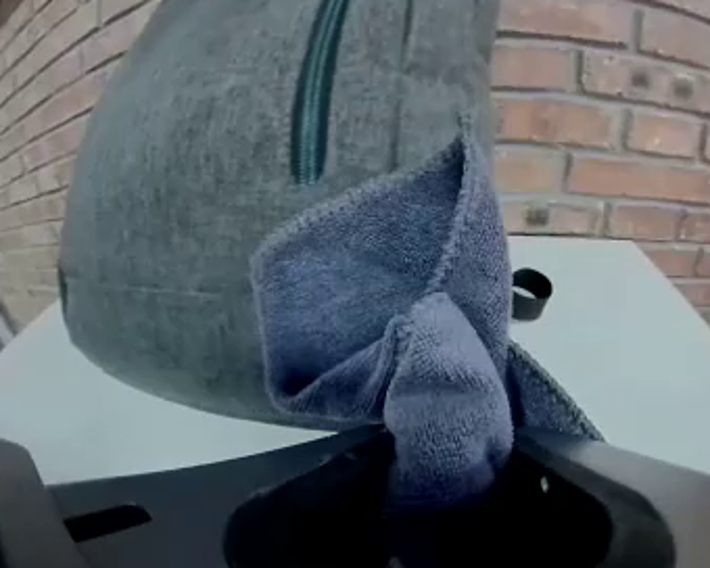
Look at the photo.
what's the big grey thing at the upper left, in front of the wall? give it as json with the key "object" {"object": "bag"}
Let me know the depth of the blue terry cloth at pixel 397,305. A rough figure will do. Say it as you would aloud. Eleven centimetres.
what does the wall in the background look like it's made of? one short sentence it looks like it's made of bricks.
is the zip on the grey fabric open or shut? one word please shut
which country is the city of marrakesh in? morocco
I want to know how far pixel 596,314 is from the camera. A rough figure will do. Say it as you would aloud. Twenty-two centimetres.
How far is pixel 516,454 from where the picture was taken? A rough figure will do. Say it as you would aloud. Seven centimetres.
Depth reading at pixel 696,374? A rough figure will do. Say it as you would aloud. Fourteen centimetres.
